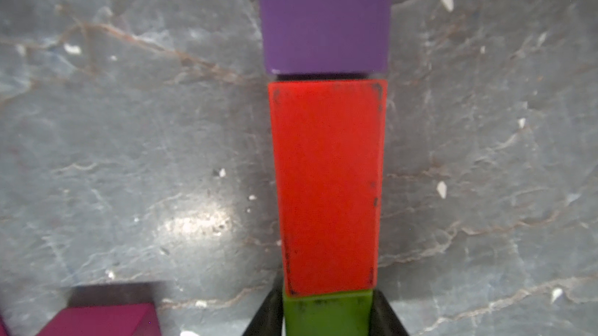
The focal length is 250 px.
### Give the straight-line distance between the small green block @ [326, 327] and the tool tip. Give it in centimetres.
1.4cm.

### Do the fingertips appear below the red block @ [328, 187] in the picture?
Yes.

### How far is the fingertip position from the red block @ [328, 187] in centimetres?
5.2cm.

